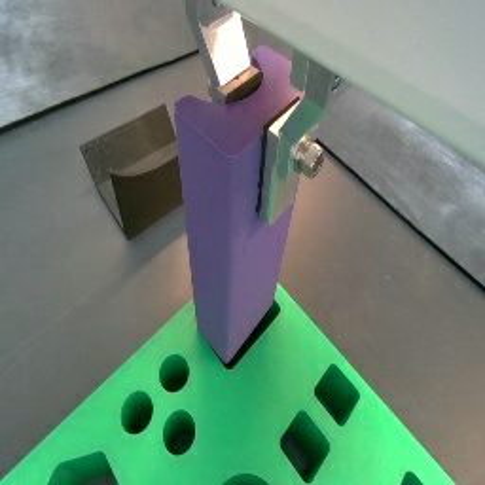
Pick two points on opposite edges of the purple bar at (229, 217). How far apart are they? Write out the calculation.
Actual span ≈ 14.4 cm
Endpoints: (221, 356), (236, 103)
Apparent span = √((236 − 221)² + (356 − 103)²) = 253 px
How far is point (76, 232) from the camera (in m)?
0.335
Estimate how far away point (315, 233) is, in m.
0.359
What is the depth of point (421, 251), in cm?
35.8
